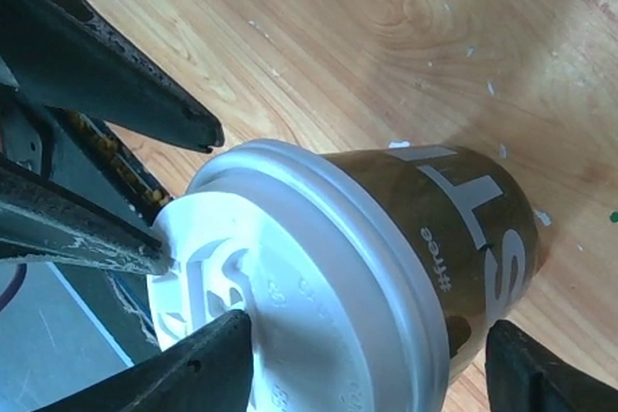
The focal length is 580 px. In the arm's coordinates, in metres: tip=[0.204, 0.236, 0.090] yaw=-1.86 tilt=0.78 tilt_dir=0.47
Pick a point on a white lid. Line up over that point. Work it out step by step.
White lid: pixel (325, 328)
Spot straight below the gripper: (369, 326)
Offset right in the image ≈ 0.011 m (measured parallel to the ground, though from here the point appears left of the landing spot)
Offset up in the image ≈ 0.014 m
Image right, in the arm's axes = (cos(yaw), sin(yaw)) = (cos(-1.86), sin(-1.86)) = (-0.285, -0.958)
Image up, in the arm's axes = (-sin(yaw), cos(yaw)) = (0.958, -0.285)
Move = offset right × image right + offset up × image up = 0.011 × (-0.285, -0.958) + 0.014 × (0.958, -0.285) = (0.010, -0.015) m
Target = tip + move = (0.204, 0.236) + (0.010, -0.015) = (0.214, 0.221) m
Length of the move = √(0.010² + (-0.015)²) = 0.018 m
Lined up before the move (within 0.02 m)? 0.018 < 0.02, so yes
